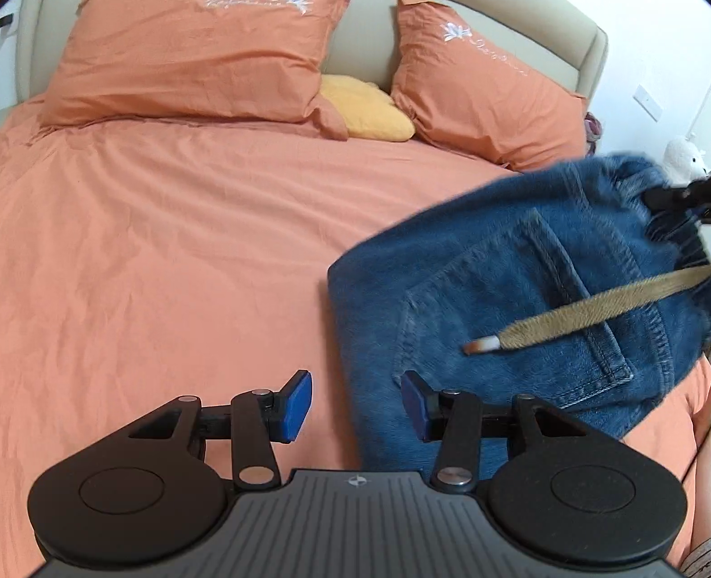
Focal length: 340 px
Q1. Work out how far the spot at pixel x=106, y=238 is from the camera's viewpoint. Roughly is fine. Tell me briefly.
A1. About 28 centimetres from the camera.

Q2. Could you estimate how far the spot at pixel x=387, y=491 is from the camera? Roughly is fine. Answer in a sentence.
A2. Its depth is about 6 centimetres.

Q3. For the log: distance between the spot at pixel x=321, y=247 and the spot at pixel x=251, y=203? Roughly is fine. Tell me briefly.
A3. Looks like 11 centimetres.

